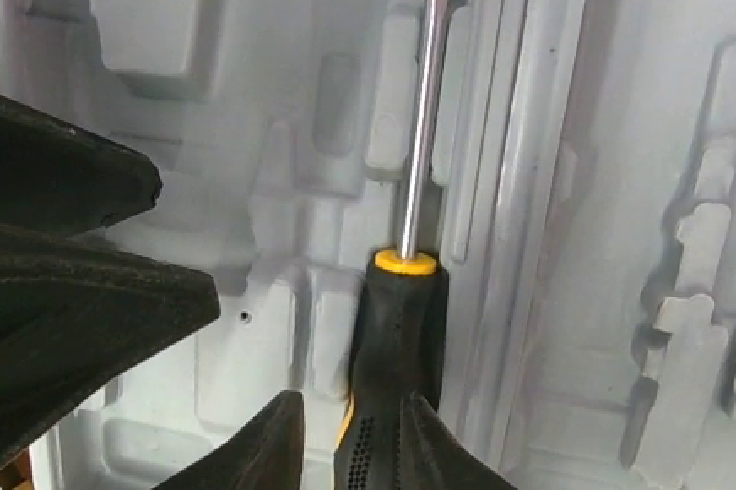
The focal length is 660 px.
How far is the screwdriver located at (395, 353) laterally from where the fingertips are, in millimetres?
About 10 mm to the right.
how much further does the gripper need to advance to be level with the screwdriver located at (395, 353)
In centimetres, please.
It's 1.1 cm.
